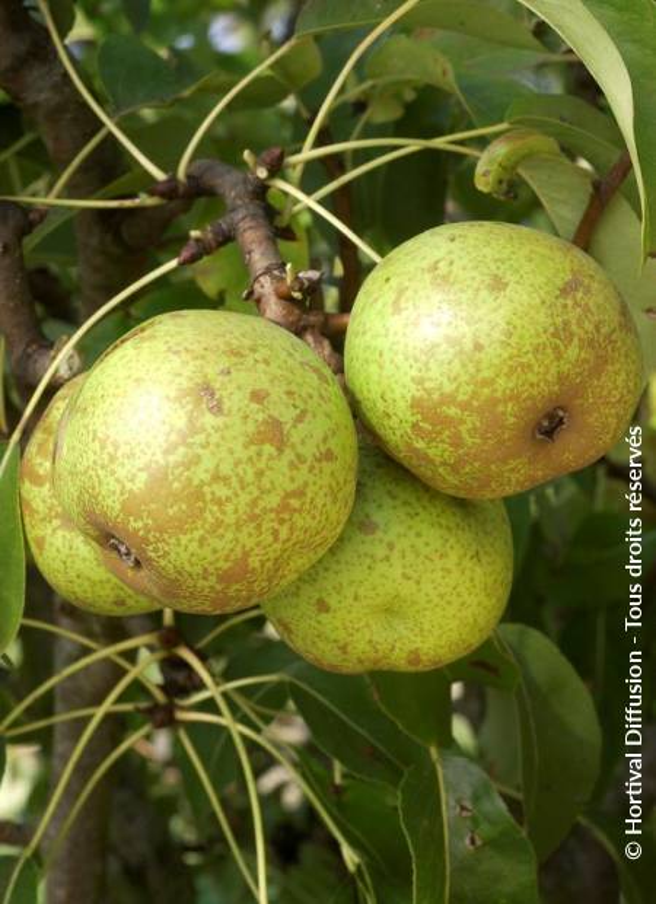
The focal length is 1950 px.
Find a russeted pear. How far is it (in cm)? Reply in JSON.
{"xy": [209, 460], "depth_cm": 40.9}
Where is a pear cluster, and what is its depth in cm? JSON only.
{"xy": [293, 468], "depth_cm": 41.7}
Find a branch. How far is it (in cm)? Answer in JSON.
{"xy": [258, 248], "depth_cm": 47.0}
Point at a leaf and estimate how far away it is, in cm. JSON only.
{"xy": [551, 738], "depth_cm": 57.4}
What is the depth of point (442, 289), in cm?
43.2
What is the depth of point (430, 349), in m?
0.430
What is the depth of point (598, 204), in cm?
49.5
